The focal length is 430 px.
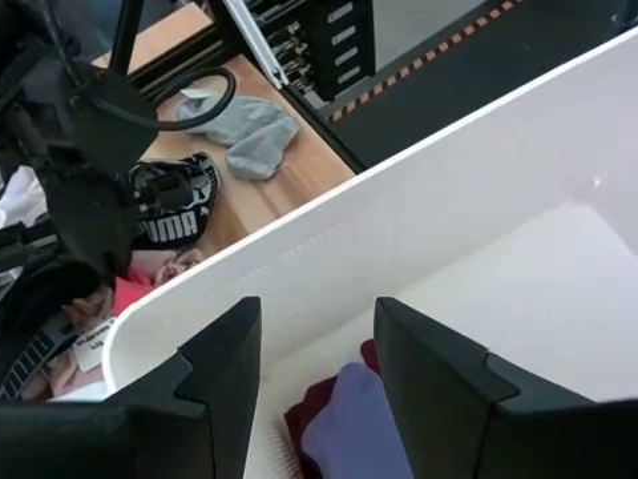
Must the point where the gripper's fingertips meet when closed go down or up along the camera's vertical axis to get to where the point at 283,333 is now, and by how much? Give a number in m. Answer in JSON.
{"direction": "down", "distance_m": 0.048}

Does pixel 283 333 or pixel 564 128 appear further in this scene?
pixel 283 333

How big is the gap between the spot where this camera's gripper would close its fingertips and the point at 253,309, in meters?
0.02

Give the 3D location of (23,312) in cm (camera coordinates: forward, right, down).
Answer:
(35.7, -26.2, 6.4)

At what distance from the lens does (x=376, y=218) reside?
23.1 cm

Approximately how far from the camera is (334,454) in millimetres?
289

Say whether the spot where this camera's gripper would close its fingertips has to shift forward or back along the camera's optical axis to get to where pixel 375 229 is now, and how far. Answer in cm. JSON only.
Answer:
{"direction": "forward", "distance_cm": 13.2}

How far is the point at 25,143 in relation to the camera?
0.29m

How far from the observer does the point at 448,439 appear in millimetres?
71

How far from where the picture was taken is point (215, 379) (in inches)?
2.46

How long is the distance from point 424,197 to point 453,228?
0.263ft

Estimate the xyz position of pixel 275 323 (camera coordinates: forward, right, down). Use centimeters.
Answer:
(28.4, -2.9, 5.6)

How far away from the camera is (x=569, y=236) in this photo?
381 mm

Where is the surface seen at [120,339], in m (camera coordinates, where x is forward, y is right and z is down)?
(0.177, -0.085, 0.043)

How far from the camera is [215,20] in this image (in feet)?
1.95

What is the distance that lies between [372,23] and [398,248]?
57.1 centimetres

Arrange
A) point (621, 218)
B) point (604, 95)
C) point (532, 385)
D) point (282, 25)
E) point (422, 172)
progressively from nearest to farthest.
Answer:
point (532, 385)
point (422, 172)
point (604, 95)
point (621, 218)
point (282, 25)

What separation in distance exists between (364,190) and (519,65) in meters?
1.66

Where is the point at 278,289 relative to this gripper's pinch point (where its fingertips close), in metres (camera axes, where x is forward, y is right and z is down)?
(0.129, -0.023, 0.008)

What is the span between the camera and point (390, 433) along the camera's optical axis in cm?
28.8

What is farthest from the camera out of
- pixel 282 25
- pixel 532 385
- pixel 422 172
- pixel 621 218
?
pixel 282 25

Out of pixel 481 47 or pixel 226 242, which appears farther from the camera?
pixel 481 47

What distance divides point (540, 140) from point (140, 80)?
563 mm

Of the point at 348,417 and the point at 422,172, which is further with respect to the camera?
the point at 348,417

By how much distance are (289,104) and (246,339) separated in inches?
20.88

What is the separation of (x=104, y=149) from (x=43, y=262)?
0.16 m

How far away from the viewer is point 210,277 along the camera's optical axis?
0.19 meters
